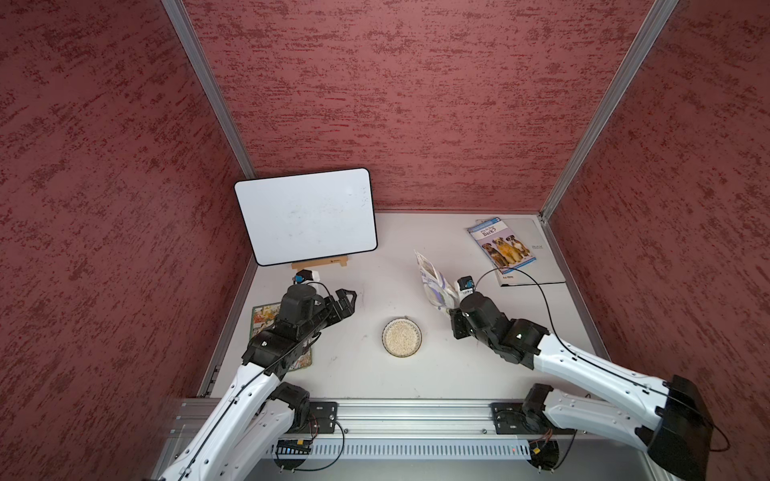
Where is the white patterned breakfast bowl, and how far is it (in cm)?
(402, 338), 83.9 cm
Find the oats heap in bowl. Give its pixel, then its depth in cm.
(402, 338), 83.9 cm
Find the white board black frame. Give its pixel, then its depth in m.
(290, 218), 0.946 m
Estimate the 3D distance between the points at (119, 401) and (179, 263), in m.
0.31
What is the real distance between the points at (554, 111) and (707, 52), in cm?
34.4
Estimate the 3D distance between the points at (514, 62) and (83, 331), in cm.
115.6
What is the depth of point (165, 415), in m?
0.72
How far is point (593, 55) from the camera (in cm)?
81.4
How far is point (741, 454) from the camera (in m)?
0.56
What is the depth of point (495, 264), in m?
1.04
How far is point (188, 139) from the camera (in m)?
0.79
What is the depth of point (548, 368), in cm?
52.9
